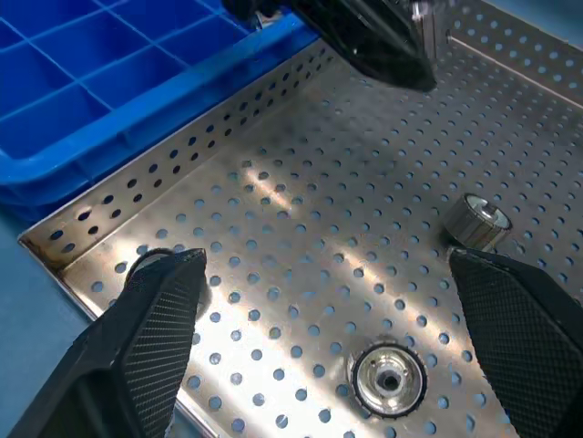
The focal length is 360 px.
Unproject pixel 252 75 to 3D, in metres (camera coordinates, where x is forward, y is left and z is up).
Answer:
(0.257, 0.025, 0.102)

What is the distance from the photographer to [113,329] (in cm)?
6.3

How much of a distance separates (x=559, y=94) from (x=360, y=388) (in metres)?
0.383

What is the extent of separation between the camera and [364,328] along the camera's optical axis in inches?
8.59

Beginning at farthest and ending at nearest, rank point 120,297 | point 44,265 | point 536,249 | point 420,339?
point 536,249 → point 420,339 → point 44,265 → point 120,297

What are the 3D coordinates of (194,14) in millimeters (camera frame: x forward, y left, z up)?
(307, 79, 175)

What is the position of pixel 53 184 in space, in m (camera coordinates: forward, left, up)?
(0.181, 0.119, 0.017)

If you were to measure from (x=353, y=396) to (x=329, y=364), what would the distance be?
21 mm

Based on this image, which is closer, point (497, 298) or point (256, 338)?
point (497, 298)

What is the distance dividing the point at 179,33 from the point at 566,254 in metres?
0.341

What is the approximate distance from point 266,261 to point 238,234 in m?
0.027

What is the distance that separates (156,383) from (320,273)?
0.170m

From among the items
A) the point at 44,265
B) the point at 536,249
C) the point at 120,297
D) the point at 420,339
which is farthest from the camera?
the point at 536,249

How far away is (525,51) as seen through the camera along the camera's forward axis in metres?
0.380

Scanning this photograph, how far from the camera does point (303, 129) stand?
0.970 feet

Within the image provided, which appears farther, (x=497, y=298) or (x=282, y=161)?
(x=282, y=161)

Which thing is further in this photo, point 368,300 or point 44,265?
point 368,300

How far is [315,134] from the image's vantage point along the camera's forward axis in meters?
0.295

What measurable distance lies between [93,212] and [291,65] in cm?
17.9

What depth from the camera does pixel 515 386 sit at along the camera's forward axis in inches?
2.89

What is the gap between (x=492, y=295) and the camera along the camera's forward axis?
0.082 metres

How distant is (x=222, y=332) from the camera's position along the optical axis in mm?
205

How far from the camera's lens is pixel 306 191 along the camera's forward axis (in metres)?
0.265
